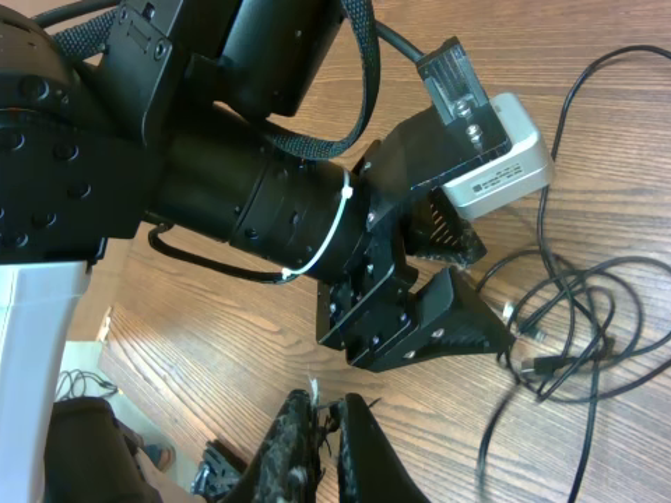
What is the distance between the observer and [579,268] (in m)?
0.44

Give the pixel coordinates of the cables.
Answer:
[593,322]

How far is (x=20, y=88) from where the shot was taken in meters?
0.12

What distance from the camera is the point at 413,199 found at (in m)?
0.19

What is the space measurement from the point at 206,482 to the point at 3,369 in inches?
22.60

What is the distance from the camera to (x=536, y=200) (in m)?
0.47

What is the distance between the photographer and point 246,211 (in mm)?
194

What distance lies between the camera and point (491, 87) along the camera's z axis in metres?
0.52

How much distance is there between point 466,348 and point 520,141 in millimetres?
109

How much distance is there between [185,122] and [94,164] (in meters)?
0.05

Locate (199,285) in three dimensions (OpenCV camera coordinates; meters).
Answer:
(-0.236, 0.059, 0.786)

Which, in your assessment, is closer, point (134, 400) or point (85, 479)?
point (85, 479)

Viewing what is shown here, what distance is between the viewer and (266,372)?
66.1 centimetres

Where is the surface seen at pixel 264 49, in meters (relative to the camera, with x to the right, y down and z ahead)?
(-0.026, -0.074, 0.165)

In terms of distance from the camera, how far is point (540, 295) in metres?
0.46

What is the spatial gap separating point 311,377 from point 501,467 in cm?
25.9

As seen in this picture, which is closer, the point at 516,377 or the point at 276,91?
the point at 276,91

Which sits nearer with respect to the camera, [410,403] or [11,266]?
[11,266]
